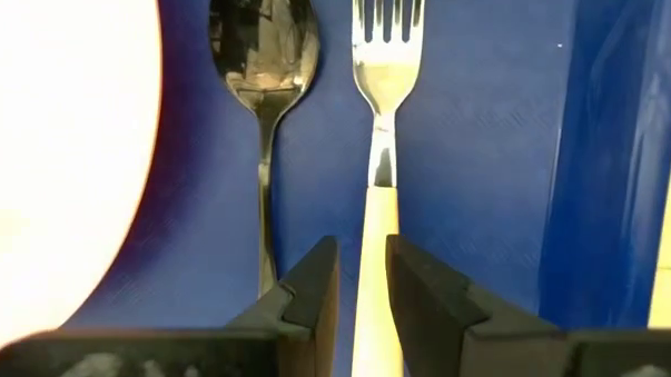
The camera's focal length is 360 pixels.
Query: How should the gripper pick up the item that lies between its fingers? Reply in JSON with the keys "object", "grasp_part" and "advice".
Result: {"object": "fork", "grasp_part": "handle", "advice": "Close the fingers on both sides of the handle, keep clear of the prongs, and lift it gently."}
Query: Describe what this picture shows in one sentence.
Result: A gripper reaches over a blue surface holding a metal spoon and a fork with a pale yellowish handle, with part of a rounded white object at the left.
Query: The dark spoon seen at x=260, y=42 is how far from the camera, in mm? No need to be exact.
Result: 120 millimetres
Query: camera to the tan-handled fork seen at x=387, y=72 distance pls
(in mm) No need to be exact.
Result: 120 millimetres
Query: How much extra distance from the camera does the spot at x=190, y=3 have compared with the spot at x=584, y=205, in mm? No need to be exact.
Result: 21 millimetres
